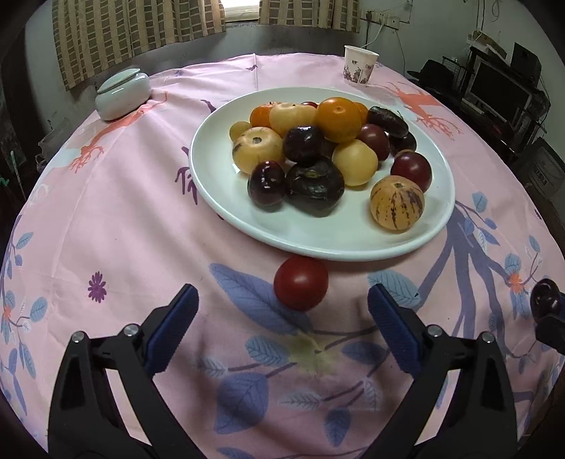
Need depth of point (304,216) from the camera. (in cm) Approximately 16.1cm.
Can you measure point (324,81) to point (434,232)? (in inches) Approximately 15.0in.
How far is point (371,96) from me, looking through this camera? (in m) Approximately 0.326m.
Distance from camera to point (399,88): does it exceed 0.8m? No.
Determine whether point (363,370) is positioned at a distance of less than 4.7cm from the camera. No.
